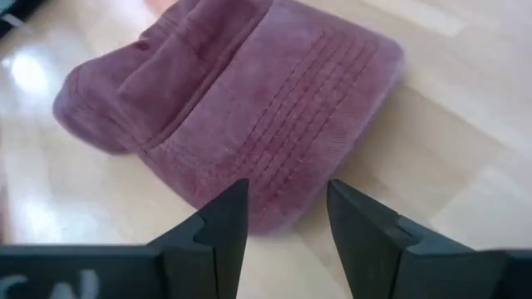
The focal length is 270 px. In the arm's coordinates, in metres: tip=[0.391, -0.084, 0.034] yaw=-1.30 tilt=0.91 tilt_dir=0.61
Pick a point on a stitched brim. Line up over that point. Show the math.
Stitched brim: pixel (291, 141)
Going straight down, the gripper lands at: (299, 203)
Error right in the image ~ 0.000 m
Error up in the image ~ 0.026 m
Image right, in the arm's axes = (cos(yaw), sin(yaw)) = (cos(-1.30), sin(-1.30)) = (0.267, -0.964)
Image up, in the arm's axes = (-sin(yaw), cos(yaw)) = (0.964, 0.267)
Move = error right * image right + error up * image up = 0.000 * (0.267, -0.964) + 0.026 * (0.964, 0.267) = (0.025, 0.007) m
Goal = tip + move = (0.391, -0.084) + (0.025, 0.007) = (0.416, -0.077) m
Length of the move = sqrt(0.025**2 + 0.007**2) = 0.026 m
Lined up before the move (within 0.02 m)? 0.026 >= 0.02, so no
